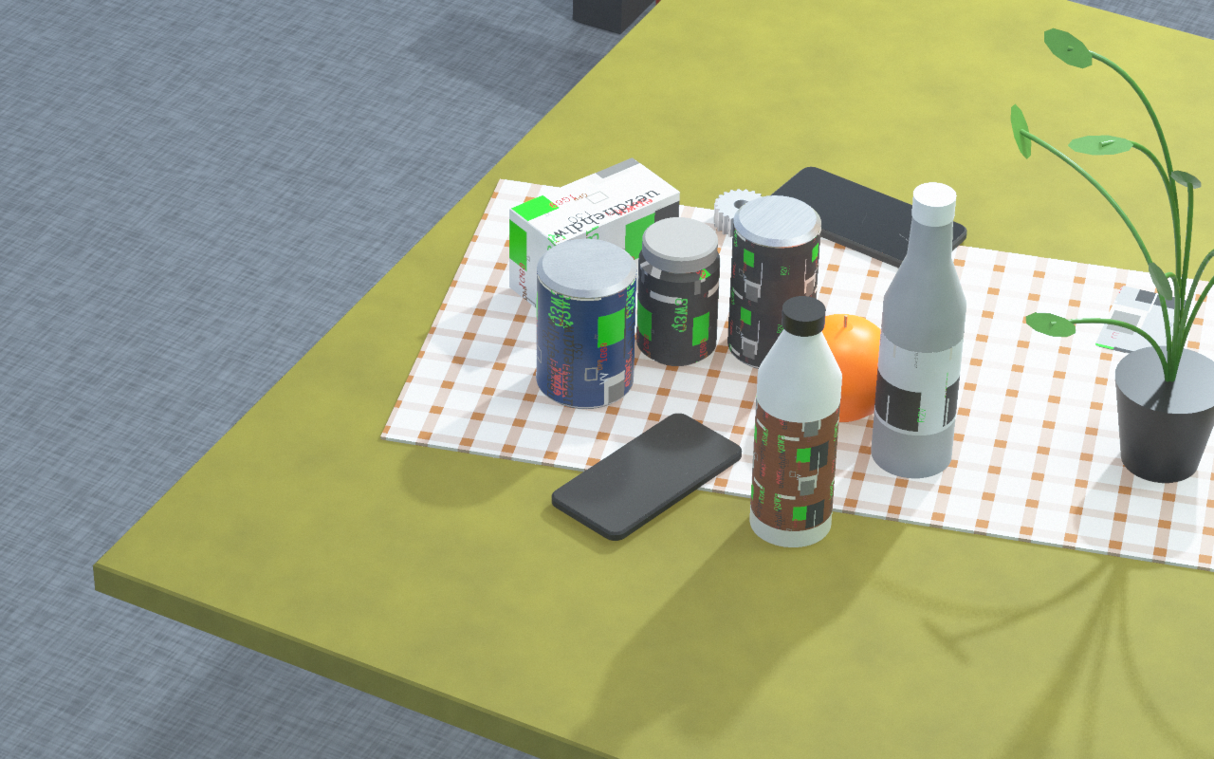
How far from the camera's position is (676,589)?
2428 millimetres

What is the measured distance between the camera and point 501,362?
103.62 inches

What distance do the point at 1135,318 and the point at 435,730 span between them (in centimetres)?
100.8

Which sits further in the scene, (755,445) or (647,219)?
(647,219)

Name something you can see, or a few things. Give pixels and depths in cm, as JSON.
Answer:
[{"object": "phone", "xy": [858, 214], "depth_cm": 278.6}]

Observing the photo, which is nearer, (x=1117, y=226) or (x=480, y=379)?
(x=480, y=379)

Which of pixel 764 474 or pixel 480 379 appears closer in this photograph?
pixel 764 474

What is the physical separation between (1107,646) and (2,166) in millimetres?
2155

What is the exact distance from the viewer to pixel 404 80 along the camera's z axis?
14.334 feet

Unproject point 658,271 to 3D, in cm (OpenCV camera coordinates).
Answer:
(3.9, -8.1, 258.2)

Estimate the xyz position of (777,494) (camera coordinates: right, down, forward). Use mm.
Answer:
(120, 82, 2437)

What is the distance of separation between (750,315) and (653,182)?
6.29 inches

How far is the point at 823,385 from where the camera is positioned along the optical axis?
238.5cm

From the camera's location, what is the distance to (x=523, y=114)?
14.142 ft

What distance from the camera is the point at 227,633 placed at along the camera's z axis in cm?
241.1

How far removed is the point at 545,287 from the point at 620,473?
0.487 feet

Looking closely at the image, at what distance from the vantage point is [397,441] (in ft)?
8.386

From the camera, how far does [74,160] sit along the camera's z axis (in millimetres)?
4209
